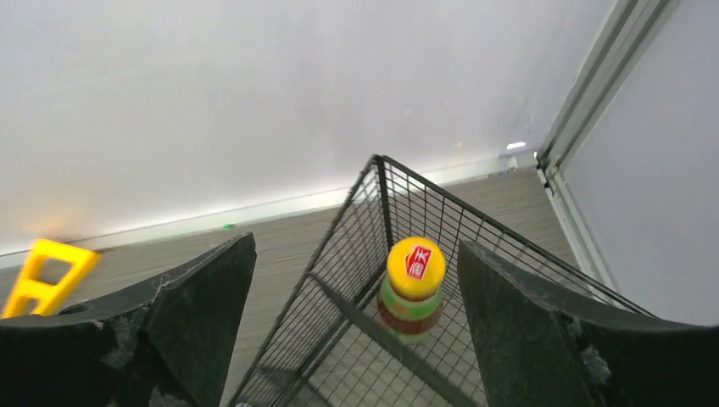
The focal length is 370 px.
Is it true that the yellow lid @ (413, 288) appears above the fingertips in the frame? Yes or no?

no

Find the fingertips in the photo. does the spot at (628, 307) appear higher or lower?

lower

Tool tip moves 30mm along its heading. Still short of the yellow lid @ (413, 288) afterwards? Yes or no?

no

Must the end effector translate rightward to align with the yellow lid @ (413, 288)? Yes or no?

yes

